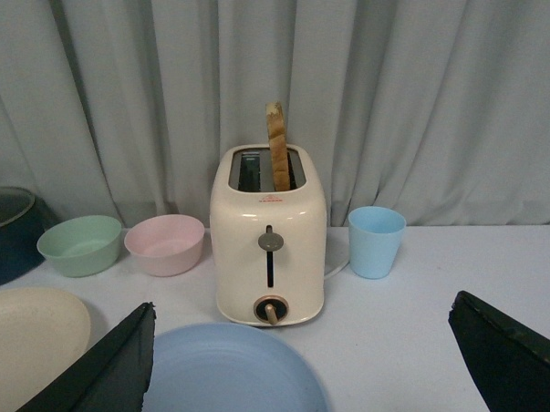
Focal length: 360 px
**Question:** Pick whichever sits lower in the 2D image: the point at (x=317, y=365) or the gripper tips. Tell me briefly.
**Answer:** In the 2D image, the point at (x=317, y=365) appears lower than the gripper tips.

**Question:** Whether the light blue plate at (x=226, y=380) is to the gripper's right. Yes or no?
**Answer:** no

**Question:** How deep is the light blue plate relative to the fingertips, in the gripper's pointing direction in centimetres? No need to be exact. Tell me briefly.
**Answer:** Still 17 centimeters.

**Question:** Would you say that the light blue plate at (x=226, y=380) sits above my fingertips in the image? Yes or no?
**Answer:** No.

